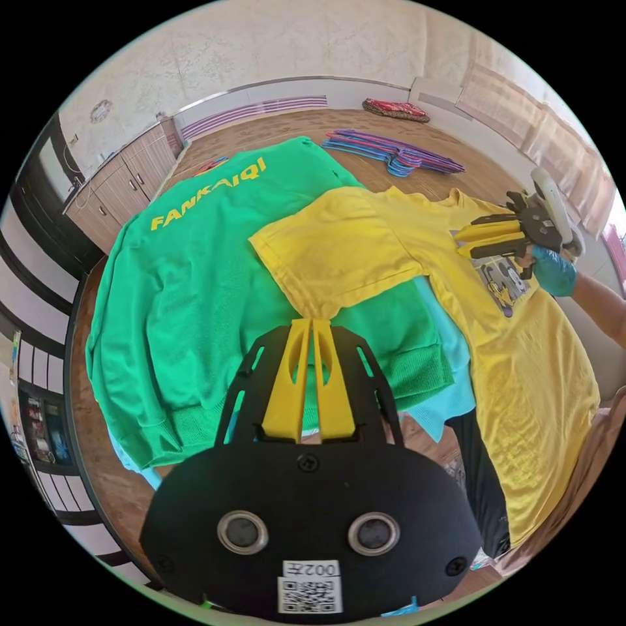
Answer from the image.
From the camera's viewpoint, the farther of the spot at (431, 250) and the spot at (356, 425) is the spot at (431, 250).
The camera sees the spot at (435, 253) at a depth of 28.0 cm.
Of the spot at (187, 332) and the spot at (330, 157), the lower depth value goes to the spot at (187, 332).
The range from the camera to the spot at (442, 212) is 37.2 cm.
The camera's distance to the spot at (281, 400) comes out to 7.1 cm.
